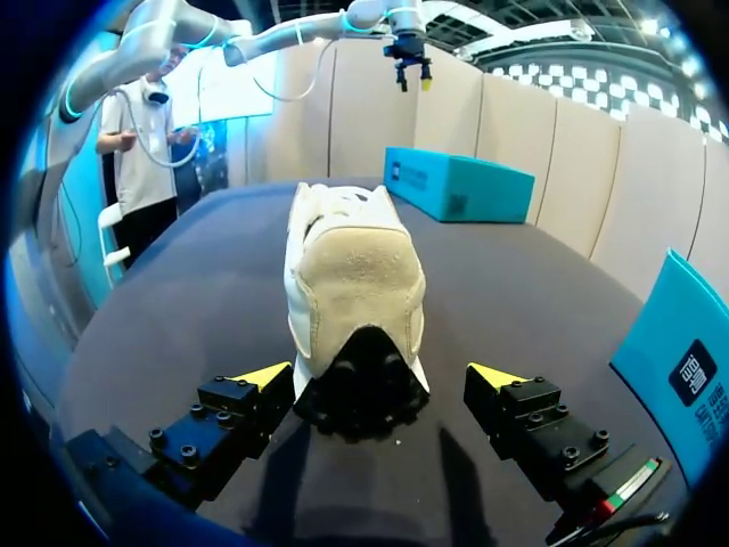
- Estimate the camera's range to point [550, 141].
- Estimated at 1654 millimetres.
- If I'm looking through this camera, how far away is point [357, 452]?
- Looks like 118 millimetres.
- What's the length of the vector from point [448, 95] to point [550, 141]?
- Just about 1157 millimetres.
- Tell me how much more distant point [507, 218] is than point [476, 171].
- Looks like 99 millimetres.
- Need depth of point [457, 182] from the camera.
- Looks like 444 millimetres.
